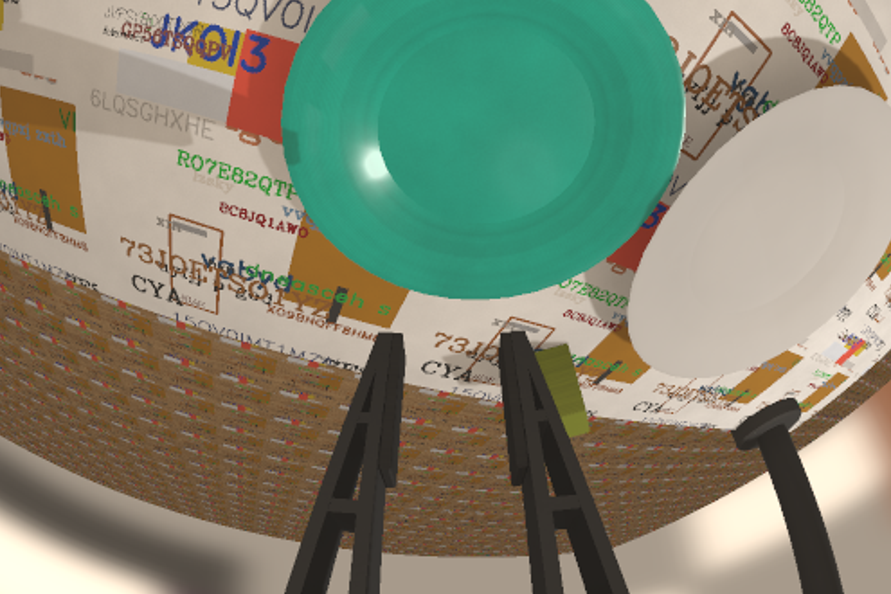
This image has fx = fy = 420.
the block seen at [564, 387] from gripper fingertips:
14 centimeters.
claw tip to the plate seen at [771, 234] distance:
20 centimeters.
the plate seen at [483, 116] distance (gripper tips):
9 centimeters.
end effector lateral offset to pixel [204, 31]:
Left: 9 centimeters.
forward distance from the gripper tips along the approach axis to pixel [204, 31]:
7 centimeters.
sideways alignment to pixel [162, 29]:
Left: 11 centimeters.
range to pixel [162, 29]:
11 centimeters.
